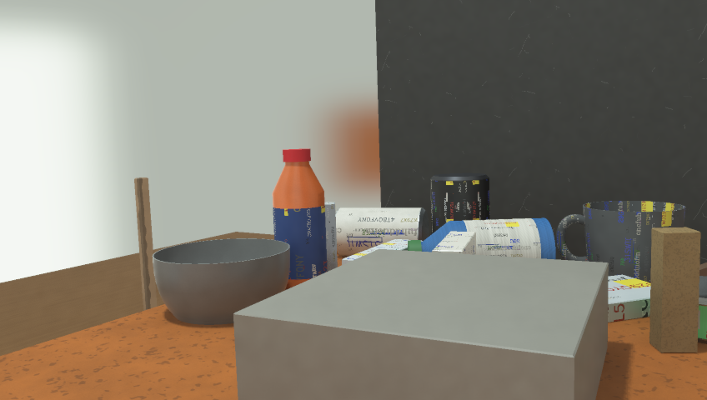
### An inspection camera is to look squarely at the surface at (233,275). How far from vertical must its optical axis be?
Roughly 87 deg.

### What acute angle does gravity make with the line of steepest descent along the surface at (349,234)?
Roughly 3 deg.

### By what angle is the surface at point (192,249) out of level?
Roughly 89 deg.

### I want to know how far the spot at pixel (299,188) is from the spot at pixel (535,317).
Roughly 35.5 cm.

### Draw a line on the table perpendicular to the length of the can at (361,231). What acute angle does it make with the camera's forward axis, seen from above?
Roughly 16 deg.

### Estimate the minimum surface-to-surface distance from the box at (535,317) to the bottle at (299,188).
Roughly 12.8 cm.

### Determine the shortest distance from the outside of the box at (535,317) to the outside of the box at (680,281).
Roughly 3.4 cm.

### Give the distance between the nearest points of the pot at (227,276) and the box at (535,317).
Roughly 9.2 cm.

